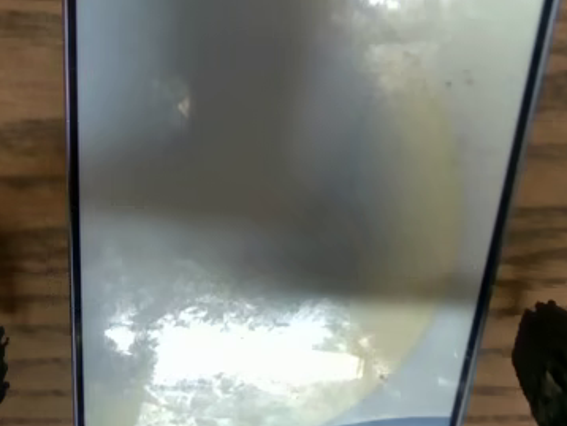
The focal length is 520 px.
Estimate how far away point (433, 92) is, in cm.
9.0
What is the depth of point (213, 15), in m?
0.087
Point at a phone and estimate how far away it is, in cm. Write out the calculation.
Pixel: (309, 7)
Edge pixels: (68, 152), (521, 152)
Size in pixels = 521 - 68 = 453 px
True size: about 8.2 cm
Distance = focal length * true size / size in pixels = 520 * 8.2 / 453 = 9.4 cm
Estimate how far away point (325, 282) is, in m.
0.101
